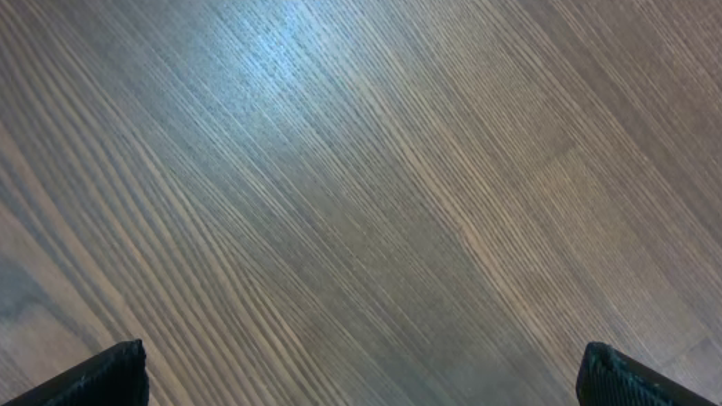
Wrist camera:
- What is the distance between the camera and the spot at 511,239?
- around 29.4 cm
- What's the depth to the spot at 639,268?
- around 29.8 cm
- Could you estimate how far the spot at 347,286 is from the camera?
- around 28.9 cm
